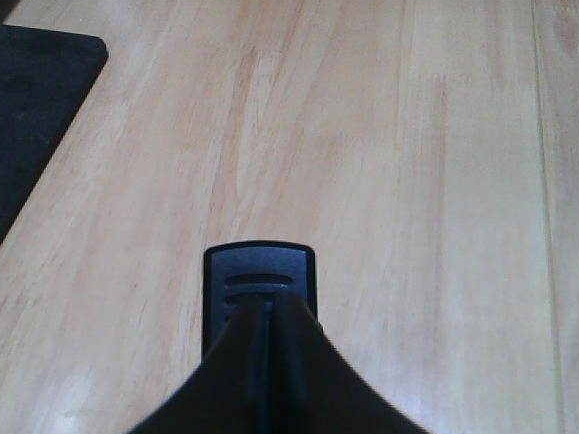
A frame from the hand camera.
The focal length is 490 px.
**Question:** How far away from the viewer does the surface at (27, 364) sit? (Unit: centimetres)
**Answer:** 23.2 cm

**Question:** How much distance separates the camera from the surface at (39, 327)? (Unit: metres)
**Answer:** 0.240 m

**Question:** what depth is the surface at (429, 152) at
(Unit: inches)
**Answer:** 10.7 in

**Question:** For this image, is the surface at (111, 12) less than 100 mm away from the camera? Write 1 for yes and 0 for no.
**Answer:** 0

